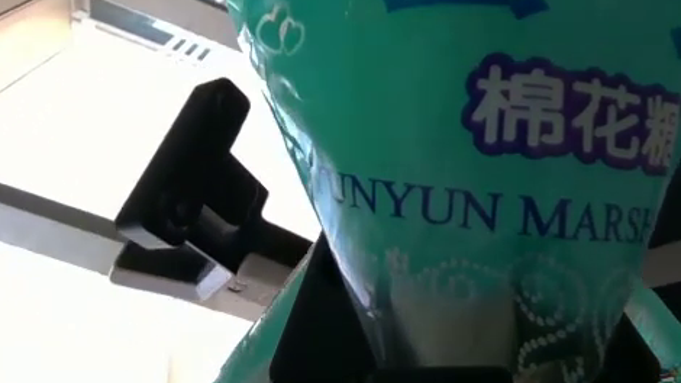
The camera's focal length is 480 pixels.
**Question:** Nearer to camera: the surface at column 219, row 190, or the surface at column 665, row 279?
**Answer:** the surface at column 219, row 190

**Question:** Not the pixel distance, the real one: how far is the surface at column 665, row 279 from the surface at column 245, row 221? Answer in metres.
**Answer:** 0.487 meters

**Question:** Looking at this photo, what's the depth of the surface at column 168, row 285? Answer in metres.
**Answer:** 0.378 meters

